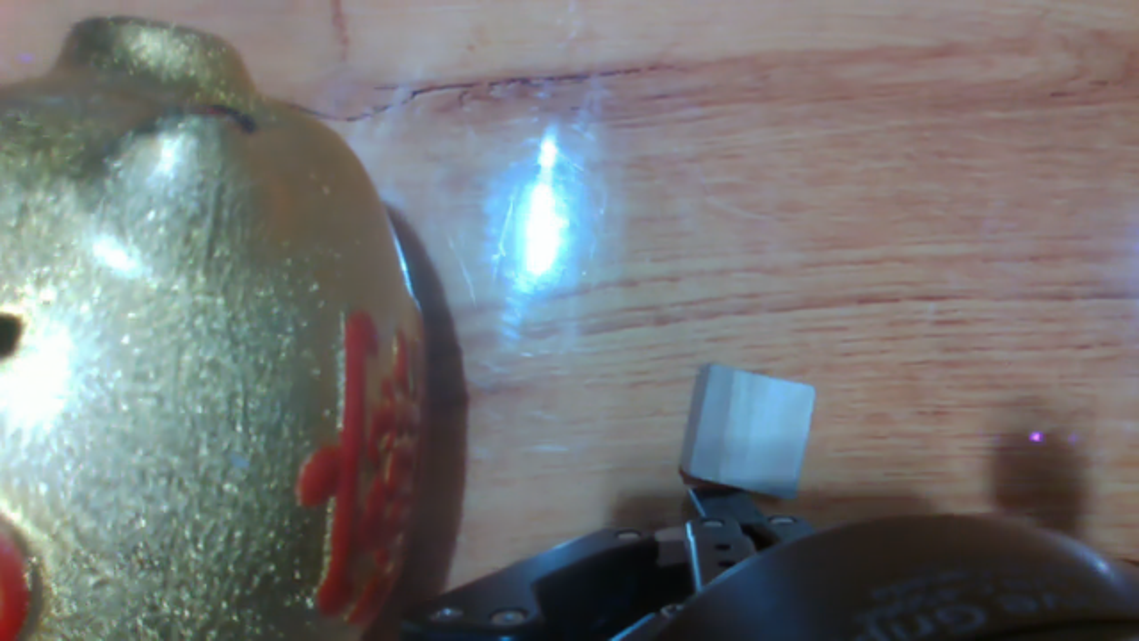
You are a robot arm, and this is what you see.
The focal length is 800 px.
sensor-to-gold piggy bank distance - 0.132 m
